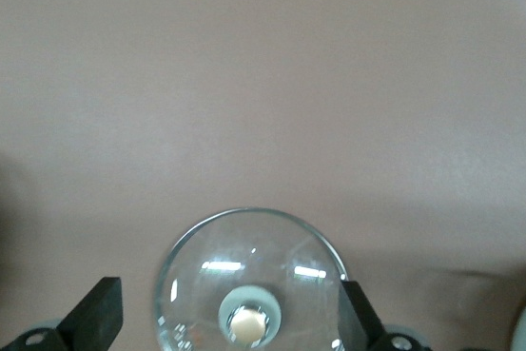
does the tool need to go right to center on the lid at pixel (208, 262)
no

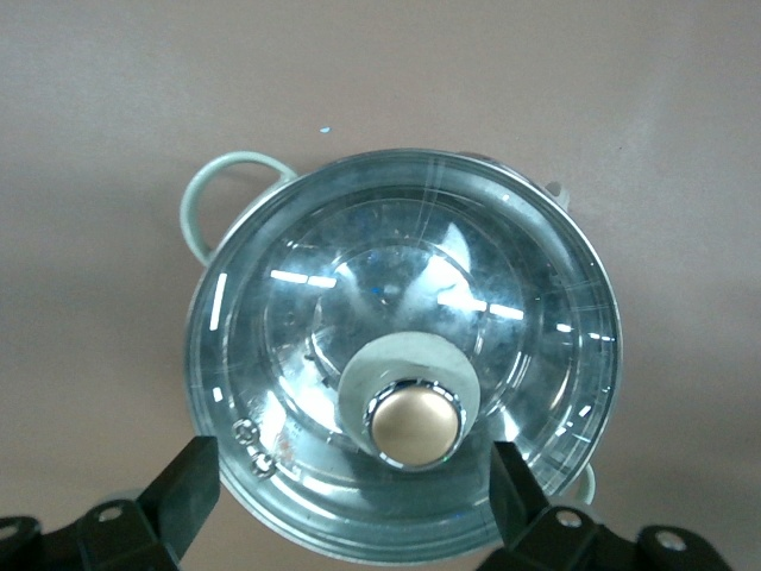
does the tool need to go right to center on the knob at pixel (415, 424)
yes

